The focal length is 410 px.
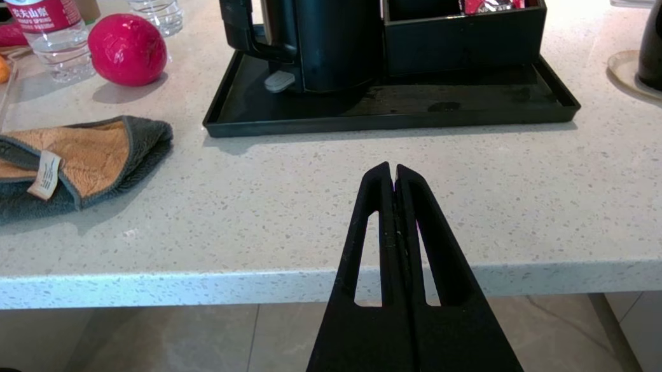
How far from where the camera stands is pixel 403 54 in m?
0.45

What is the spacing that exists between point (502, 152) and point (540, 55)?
165mm

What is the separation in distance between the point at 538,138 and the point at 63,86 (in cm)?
55.0

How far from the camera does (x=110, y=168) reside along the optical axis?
360mm

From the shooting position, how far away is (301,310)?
1166mm

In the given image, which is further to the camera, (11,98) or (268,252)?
(11,98)

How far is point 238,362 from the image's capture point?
1.08m

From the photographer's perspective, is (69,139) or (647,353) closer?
(69,139)

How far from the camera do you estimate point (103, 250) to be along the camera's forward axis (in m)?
0.33

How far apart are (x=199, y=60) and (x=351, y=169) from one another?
30.4cm

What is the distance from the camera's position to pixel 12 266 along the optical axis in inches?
12.68

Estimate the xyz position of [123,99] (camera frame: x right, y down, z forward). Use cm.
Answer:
(-24.0, -10.0, 50.1)

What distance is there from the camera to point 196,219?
0.34 meters

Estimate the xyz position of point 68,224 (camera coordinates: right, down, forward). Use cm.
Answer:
(-21.3, 3.2, 35.1)

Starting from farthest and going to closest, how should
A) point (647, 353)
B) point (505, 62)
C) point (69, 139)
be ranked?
point (647, 353) > point (505, 62) > point (69, 139)

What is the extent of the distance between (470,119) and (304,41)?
0.593 ft

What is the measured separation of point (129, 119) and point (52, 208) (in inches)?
3.88

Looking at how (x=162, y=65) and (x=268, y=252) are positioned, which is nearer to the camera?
(x=268, y=252)

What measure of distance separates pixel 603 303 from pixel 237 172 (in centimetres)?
114.1

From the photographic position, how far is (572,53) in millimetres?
489

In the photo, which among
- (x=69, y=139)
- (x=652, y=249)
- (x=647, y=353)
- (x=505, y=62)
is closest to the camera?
(x=652, y=249)

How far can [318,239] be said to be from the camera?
317 millimetres

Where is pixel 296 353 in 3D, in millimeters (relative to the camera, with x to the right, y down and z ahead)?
(-89, 438, 1078)
